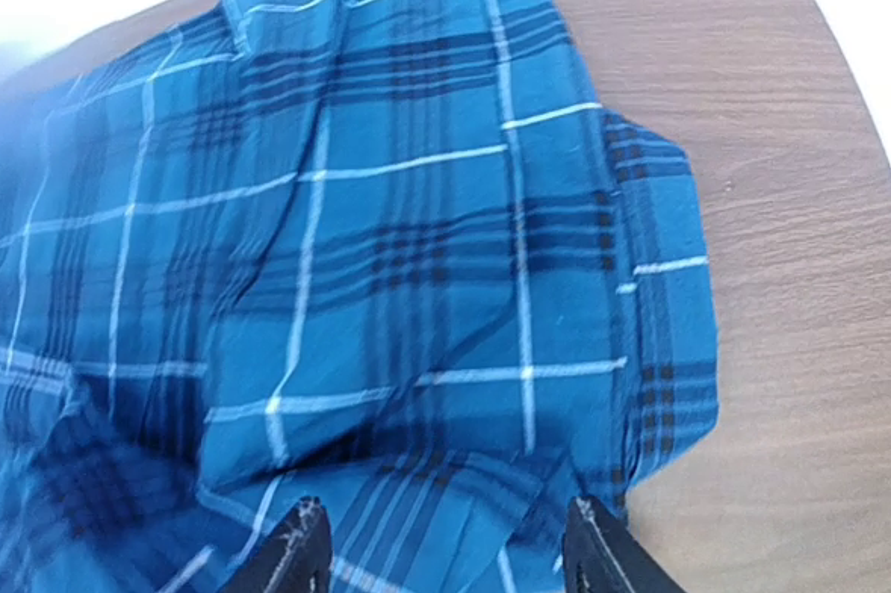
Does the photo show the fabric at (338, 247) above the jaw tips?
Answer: Yes
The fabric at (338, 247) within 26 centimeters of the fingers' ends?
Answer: Yes
